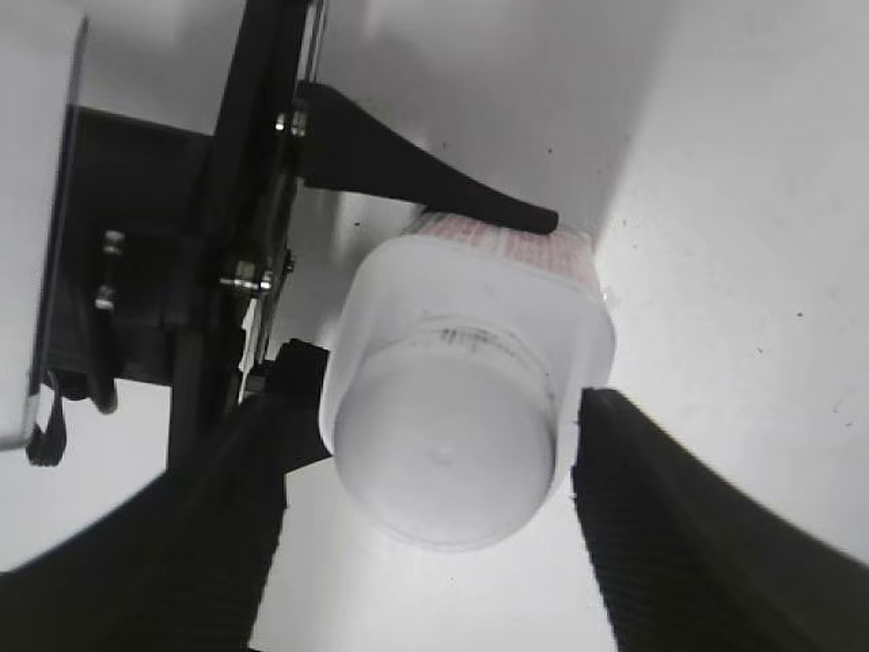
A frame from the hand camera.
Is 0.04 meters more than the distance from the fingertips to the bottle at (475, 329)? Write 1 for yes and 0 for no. 1
